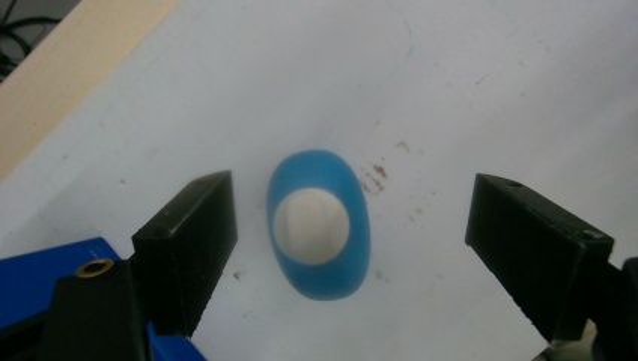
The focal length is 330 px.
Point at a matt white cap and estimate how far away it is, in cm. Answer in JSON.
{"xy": [312, 224], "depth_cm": 13.1}
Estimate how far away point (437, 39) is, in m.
0.316
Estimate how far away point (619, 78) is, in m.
0.305
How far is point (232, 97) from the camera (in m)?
0.330
